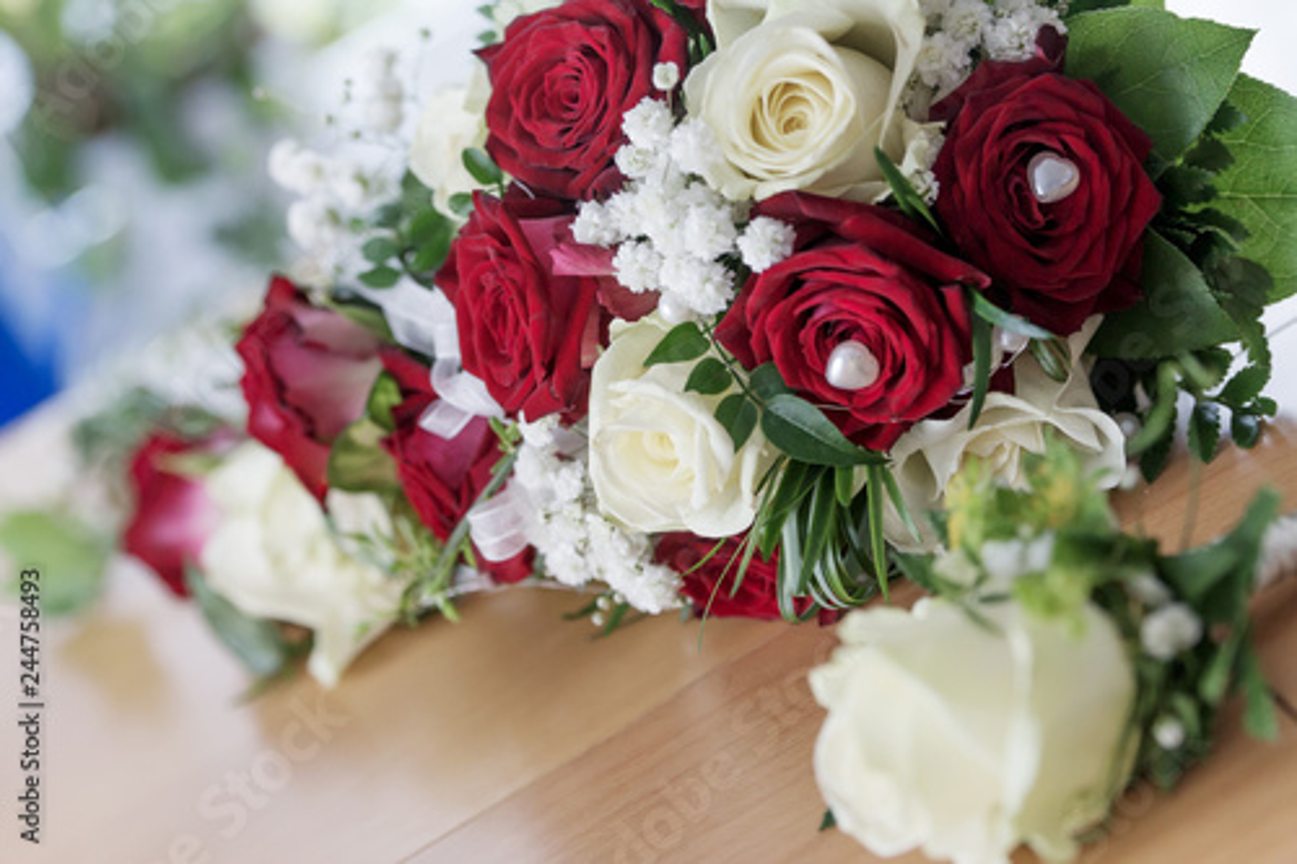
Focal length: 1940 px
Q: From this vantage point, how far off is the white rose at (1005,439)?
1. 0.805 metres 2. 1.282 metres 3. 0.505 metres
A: 3. 0.505 metres
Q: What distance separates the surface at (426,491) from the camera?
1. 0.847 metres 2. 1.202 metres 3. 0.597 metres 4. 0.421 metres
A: 3. 0.597 metres
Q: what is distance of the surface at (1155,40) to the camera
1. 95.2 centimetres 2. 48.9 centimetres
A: 2. 48.9 centimetres
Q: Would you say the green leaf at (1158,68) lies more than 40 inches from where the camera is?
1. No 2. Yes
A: 1. No
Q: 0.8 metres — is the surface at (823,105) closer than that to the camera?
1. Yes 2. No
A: 1. Yes
